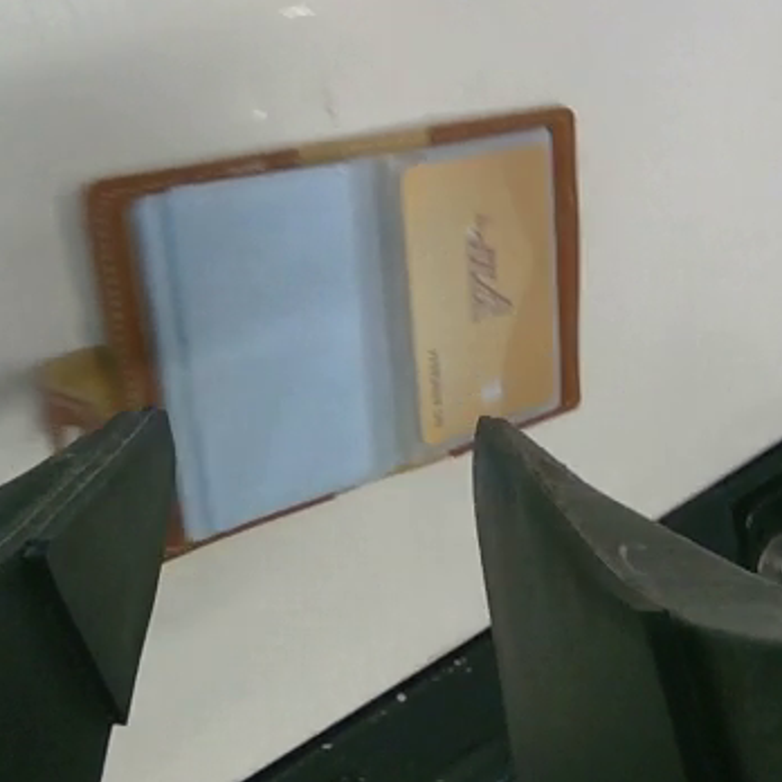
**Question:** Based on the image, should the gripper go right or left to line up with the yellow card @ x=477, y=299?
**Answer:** right

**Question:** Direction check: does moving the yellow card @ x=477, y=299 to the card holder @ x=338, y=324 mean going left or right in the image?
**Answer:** left

